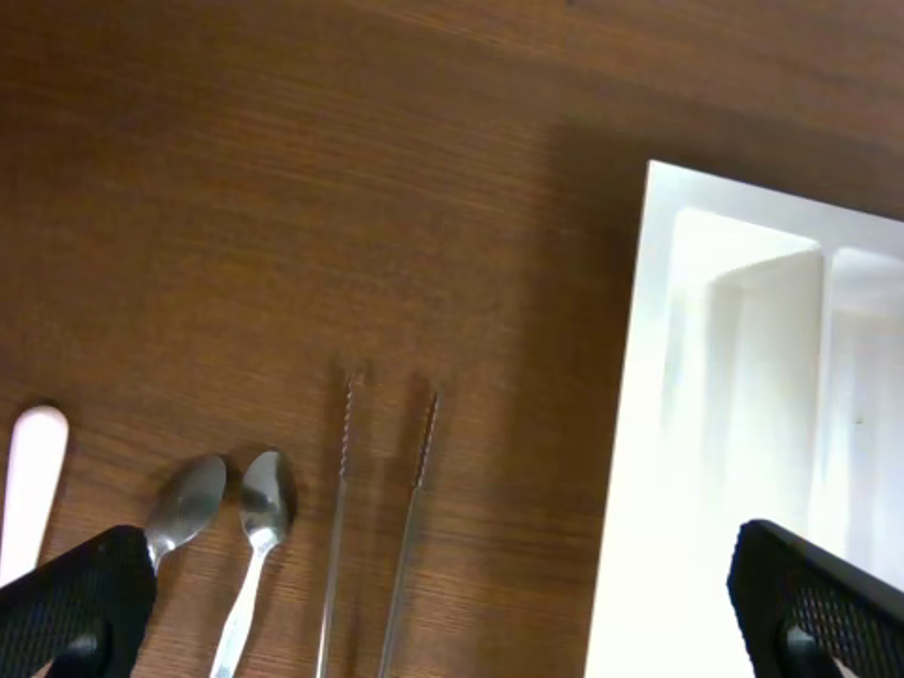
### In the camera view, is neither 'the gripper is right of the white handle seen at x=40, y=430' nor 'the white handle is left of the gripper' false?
yes

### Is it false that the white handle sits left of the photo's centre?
no

